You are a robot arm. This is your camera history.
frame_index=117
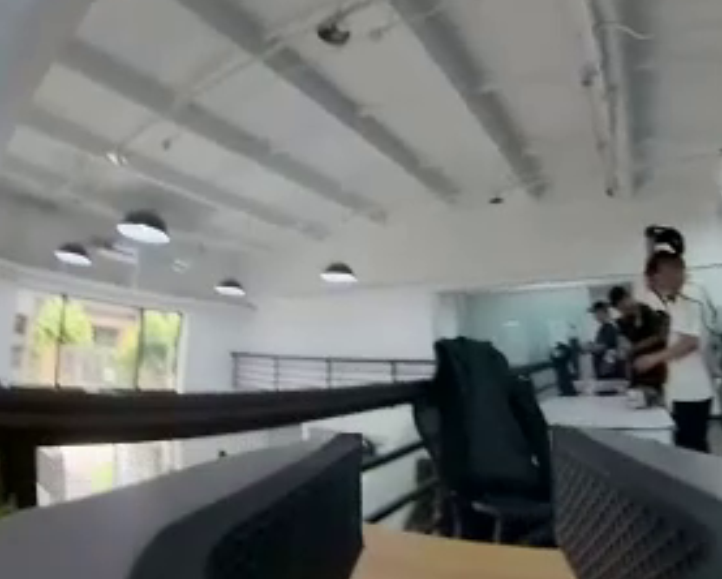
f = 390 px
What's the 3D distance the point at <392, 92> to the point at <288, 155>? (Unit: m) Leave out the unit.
1.99
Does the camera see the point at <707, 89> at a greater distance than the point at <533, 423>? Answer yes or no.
Yes
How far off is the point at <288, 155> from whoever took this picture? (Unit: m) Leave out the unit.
5.30
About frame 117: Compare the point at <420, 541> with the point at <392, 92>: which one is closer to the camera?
point at <420, 541>
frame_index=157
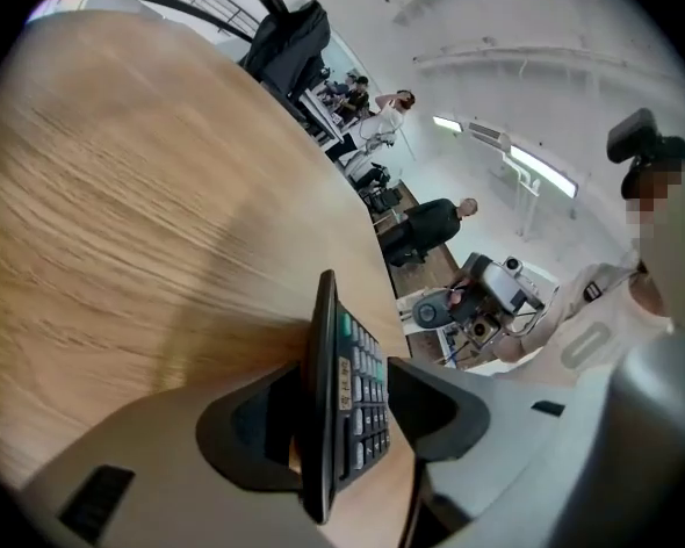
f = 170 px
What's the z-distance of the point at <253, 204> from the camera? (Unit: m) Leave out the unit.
0.14
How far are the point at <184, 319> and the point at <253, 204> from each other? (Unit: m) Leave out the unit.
0.11
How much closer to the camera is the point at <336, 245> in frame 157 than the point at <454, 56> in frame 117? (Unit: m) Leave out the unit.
2.82
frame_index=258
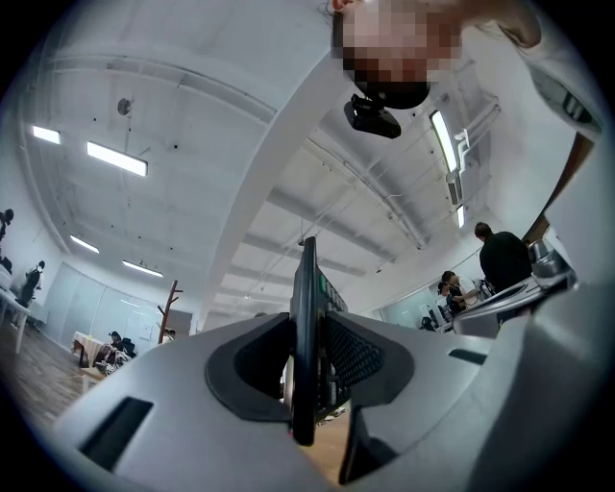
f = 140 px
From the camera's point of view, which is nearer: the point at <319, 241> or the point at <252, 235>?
point at <252, 235>
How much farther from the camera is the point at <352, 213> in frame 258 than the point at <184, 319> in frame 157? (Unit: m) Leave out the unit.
3.25
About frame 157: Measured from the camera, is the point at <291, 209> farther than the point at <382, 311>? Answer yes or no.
No
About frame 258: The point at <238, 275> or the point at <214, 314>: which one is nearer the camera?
point at <238, 275>
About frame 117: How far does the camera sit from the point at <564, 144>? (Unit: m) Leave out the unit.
4.24
